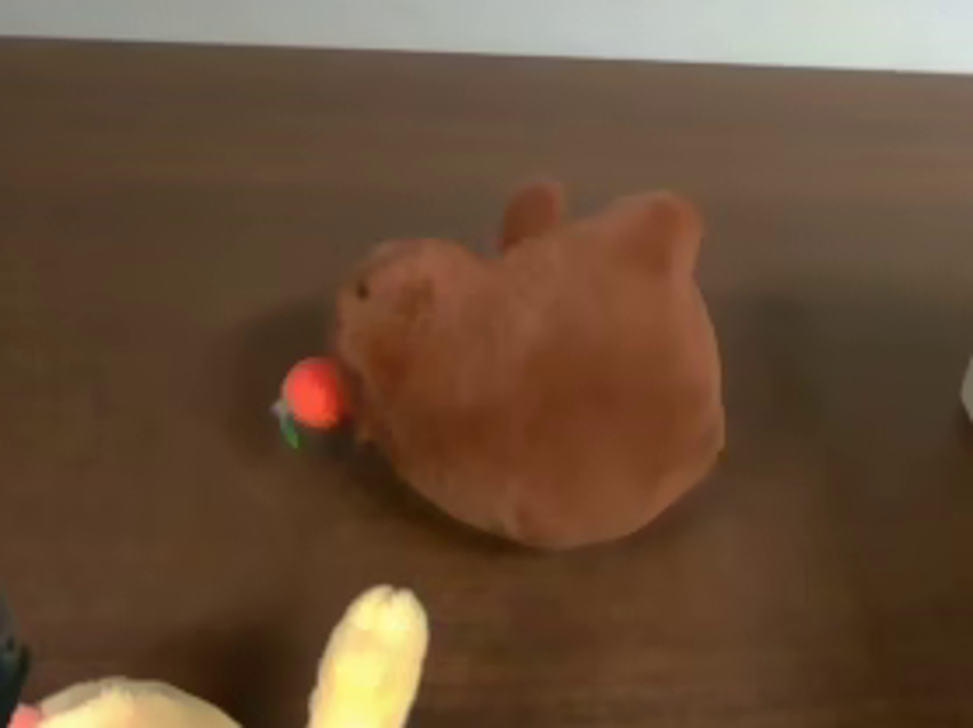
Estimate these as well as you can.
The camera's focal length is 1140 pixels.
Give me the width of the brown plush animal @ (526, 355), please. Answer in centimeters. Round it.
Answer: about 10cm
Estimate the distance from the camera to the brown plush animal @ (526, 355). Answer in centimeters. Round it.
Answer: about 30cm
